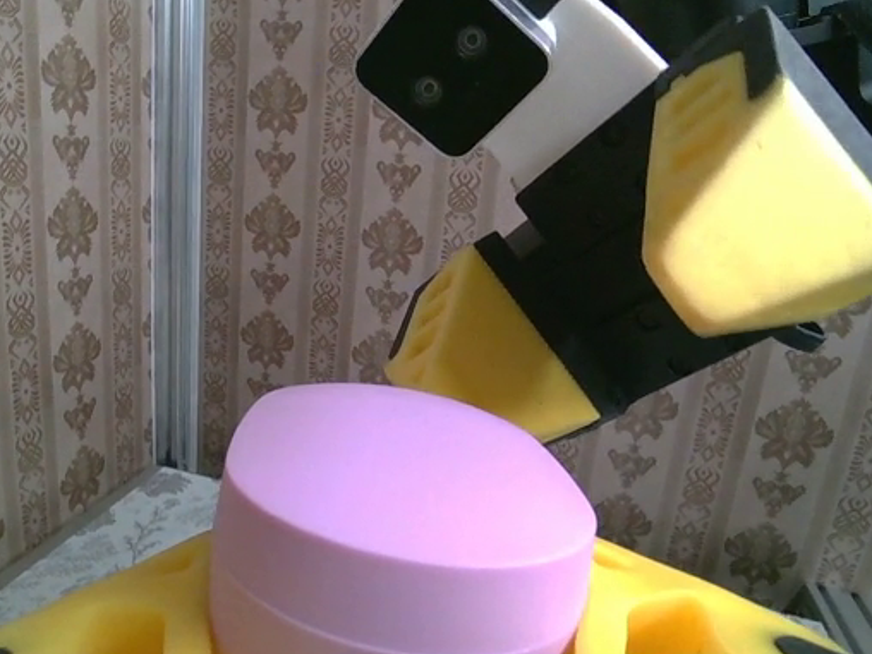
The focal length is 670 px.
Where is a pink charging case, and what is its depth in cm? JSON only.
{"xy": [402, 555], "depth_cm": 6.1}
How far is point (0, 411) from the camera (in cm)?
59.2
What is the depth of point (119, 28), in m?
0.662
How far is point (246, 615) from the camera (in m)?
0.067
